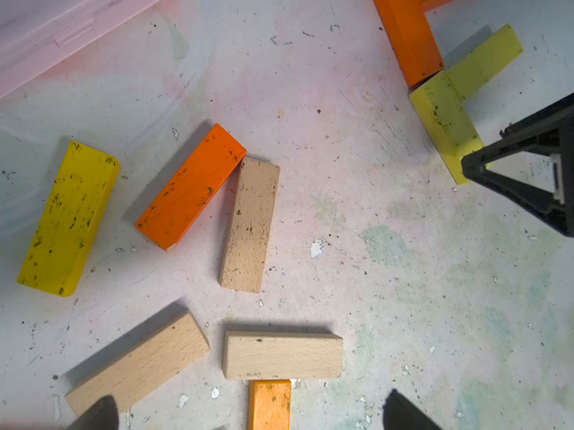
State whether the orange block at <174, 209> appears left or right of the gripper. Left
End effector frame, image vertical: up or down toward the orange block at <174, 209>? Up
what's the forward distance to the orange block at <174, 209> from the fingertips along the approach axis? 11.5 centimetres
